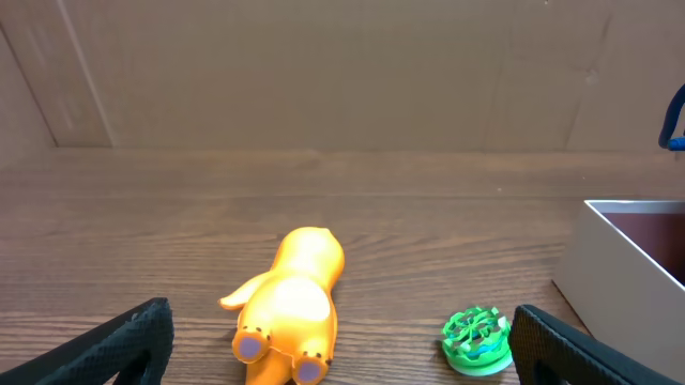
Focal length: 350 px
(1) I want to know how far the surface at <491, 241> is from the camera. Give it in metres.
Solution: 0.389 m
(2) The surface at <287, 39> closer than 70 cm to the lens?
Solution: Yes
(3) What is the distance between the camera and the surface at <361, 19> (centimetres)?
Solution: 50.3 cm
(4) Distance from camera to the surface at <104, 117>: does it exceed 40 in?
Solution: No
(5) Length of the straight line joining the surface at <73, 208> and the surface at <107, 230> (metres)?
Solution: 0.088 m
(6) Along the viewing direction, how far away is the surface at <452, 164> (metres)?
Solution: 0.561 m
